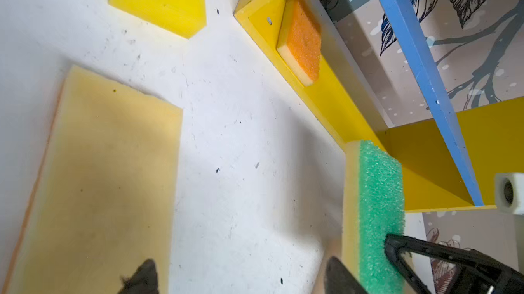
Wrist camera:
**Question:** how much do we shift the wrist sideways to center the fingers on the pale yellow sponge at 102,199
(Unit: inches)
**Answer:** 2.7 inches left

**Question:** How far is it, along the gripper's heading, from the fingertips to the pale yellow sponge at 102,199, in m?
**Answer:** 0.040 metres

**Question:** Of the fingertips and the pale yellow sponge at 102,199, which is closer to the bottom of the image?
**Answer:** the fingertips

